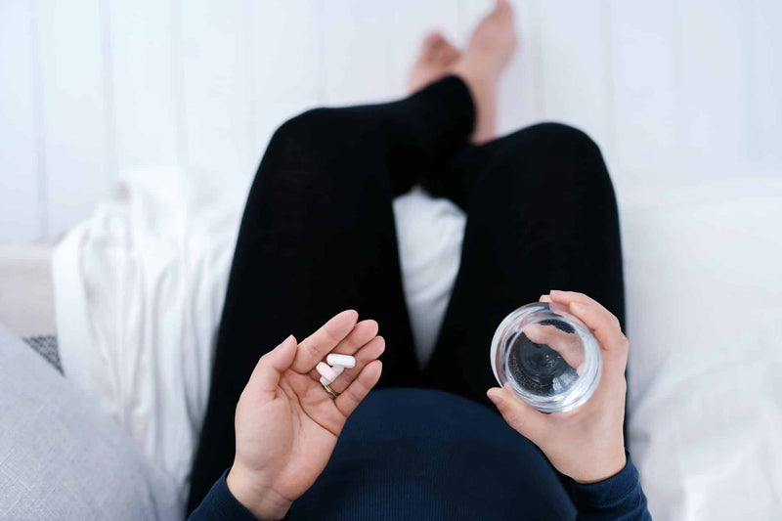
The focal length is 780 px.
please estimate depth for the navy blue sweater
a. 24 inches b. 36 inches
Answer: a.
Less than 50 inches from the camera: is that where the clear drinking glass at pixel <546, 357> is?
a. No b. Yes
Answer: b.
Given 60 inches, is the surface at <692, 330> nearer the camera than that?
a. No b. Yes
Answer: b.
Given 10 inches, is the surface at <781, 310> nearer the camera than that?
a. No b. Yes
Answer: a.
